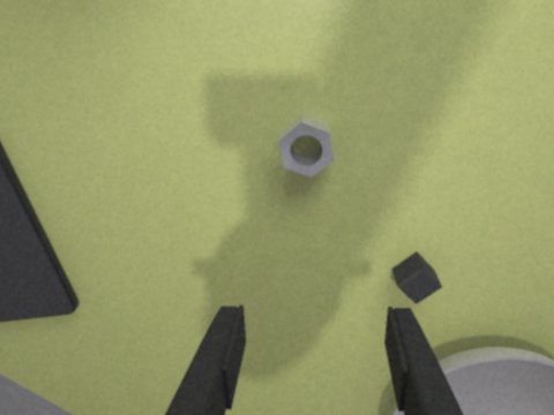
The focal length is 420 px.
### Find the distance between the bowl at (514, 384) and the camera.
a: 1149 mm b: 367 mm c: 650 mm d: 2031 mm
b

### Find the distance between the nut at (300, 160) and the camera.
a: 150 mm b: 277 mm
b

### Find the distance between the spot at pixel (68, 166) and the camera.
a: 301 mm b: 513 mm
a

### Find the distance between the block at (416, 278) and the camera.
a: 297 mm b: 138 mm
a

### Find the distance between the spot at pixel (479, 129) and the camera.
a: 438 mm b: 164 mm c: 268 mm d: 715 mm
c

